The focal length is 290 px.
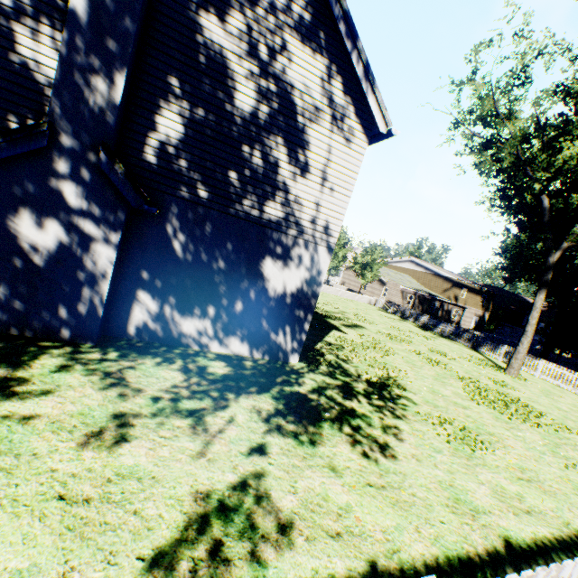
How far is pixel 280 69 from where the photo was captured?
675 centimetres

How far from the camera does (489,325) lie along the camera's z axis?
169 feet

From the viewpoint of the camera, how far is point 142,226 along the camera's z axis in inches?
255

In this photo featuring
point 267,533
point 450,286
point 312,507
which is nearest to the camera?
point 267,533

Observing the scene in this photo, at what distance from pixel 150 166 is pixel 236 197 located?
1.93 meters

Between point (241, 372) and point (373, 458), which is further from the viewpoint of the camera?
point (241, 372)

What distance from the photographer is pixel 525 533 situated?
4492 mm

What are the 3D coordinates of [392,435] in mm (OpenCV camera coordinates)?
(2213, 3140, 6184)

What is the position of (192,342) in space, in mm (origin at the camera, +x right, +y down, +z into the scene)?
(-2477, 1384, 7441)

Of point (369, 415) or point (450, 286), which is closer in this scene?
point (369, 415)

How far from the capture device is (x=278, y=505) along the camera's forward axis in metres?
3.64

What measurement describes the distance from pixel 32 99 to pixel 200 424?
6.69 m

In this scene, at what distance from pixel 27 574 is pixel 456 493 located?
5730 millimetres

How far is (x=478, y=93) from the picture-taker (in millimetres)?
16031

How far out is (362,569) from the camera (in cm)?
317

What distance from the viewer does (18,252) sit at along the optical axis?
5.36 m

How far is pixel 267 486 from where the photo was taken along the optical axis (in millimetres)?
3879

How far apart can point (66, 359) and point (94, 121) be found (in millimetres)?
4410

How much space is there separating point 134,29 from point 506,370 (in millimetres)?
22395

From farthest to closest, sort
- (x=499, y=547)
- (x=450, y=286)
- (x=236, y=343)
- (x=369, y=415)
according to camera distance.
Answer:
(x=450, y=286)
(x=236, y=343)
(x=369, y=415)
(x=499, y=547)

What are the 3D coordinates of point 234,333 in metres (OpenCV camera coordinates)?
(-1.47, 1.20, 7.77)

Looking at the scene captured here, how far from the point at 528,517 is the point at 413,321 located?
2678cm

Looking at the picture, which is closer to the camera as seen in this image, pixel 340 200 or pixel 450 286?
pixel 340 200
